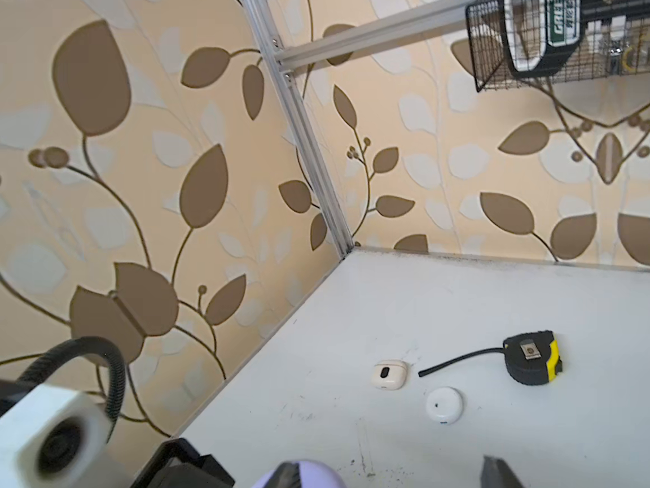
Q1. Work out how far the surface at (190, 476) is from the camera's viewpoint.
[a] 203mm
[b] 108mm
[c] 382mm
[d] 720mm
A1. a

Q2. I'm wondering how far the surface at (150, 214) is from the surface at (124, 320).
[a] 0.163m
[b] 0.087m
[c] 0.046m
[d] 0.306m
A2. a

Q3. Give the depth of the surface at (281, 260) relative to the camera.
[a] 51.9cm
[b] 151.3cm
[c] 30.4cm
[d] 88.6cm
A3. d

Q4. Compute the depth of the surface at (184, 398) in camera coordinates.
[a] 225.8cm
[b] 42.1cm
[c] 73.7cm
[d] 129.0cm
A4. c

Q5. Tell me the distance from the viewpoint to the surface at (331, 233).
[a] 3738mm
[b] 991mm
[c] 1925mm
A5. b

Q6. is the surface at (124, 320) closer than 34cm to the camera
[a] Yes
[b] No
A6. b

